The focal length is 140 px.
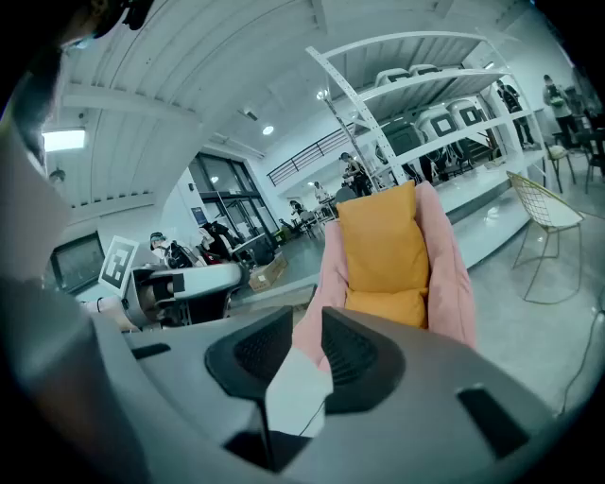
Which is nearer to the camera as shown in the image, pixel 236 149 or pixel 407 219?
pixel 407 219

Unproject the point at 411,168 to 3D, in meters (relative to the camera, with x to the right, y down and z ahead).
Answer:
(1.028, -0.696, 1.129)

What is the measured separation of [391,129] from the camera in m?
0.72

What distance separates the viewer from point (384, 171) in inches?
37.24

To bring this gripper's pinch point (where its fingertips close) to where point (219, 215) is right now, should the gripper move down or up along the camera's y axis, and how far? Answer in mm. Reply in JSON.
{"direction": "up", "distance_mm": 833}

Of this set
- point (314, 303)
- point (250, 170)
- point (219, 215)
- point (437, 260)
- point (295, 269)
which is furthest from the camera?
point (250, 170)

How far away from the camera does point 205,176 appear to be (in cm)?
393.1

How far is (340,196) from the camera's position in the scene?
8.266ft

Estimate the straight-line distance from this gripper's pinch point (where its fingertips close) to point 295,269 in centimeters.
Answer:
217.0

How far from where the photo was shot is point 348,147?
566.7 cm

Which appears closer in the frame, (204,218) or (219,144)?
(204,218)

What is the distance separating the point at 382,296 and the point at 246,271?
1.806 feet

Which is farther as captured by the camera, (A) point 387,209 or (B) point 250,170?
(B) point 250,170

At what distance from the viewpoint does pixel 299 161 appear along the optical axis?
21.111 feet

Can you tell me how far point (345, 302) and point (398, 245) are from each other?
34.8 cm

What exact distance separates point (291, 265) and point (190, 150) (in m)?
2.46

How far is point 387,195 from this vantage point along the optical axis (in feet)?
1.77

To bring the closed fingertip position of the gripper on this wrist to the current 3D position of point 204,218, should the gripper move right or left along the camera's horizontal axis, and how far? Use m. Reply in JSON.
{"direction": "left", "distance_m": 2.488}

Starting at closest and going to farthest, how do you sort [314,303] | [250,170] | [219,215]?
[314,303], [219,215], [250,170]

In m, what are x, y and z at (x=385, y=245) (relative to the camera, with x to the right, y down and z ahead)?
(0.313, 0.023, 0.529)

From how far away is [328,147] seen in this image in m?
5.89

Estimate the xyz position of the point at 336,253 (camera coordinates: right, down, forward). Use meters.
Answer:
(0.160, 0.078, 0.770)

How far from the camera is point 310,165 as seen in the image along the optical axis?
6350 mm

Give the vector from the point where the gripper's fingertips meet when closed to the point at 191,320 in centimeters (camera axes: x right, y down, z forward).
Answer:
(-14.7, 5.6, 3.8)

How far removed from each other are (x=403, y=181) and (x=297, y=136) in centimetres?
708.9

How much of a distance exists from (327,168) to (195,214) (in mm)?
5599

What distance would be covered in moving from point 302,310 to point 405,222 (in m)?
1.34
